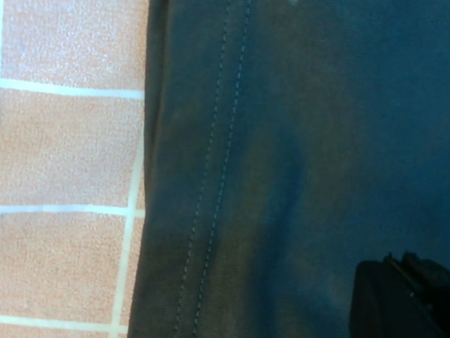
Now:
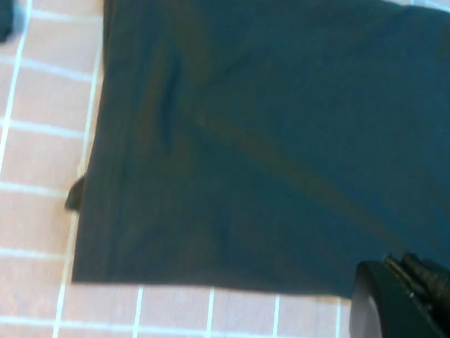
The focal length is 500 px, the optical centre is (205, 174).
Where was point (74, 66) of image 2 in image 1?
[86, 198]
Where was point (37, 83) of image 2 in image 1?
[17, 239]
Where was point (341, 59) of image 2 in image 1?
out of view
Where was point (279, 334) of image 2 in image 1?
out of view
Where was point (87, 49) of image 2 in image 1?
[114, 160]
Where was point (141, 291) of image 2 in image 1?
out of view
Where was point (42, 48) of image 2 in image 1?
[23, 166]
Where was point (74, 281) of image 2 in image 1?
out of view
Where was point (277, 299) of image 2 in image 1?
out of view
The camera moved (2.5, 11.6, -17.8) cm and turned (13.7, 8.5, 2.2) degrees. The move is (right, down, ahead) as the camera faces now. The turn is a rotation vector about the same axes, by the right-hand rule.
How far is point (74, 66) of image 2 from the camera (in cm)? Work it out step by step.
Same point in image 1: (86, 198)
Lens distortion: small
With the camera's turn undone = (86, 198) rotated by (-13.7, -8.5, -2.2) degrees = (0, 333)
Parallax in y = 333 − 66 = 267 px
Pixels from centre = 333 − 174 = 159 px
Depth = (focal length × move down − pixels from centre × move ahead) ÷ parallax = (500 × 11.6 − 159 × (-17.8)) ÷ 267 = (5800 − (-2830.2)) ÷ 267 = 8630.2 ÷ 267 = 32.3 cm
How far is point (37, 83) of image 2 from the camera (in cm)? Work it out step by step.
Same point in image 1: (17, 239)
Lens distortion: small
With the camera's turn undone = (17, 239) rotated by (-13.7, -8.5, -2.2) degrees = (-85, 387)
Parallax in y = 387 − 83 = 304 px
Pixels from centre = 387 − 174 = 213 px
Depth = (focal length × move down − pixels from centre × move ahead) ÷ parallax = (500 × 11.6 − 213 × (-17.8)) ÷ 304 = (5800 − (-3791.4)) ÷ 304 = 9591.4 ÷ 304 = 31.6 cm
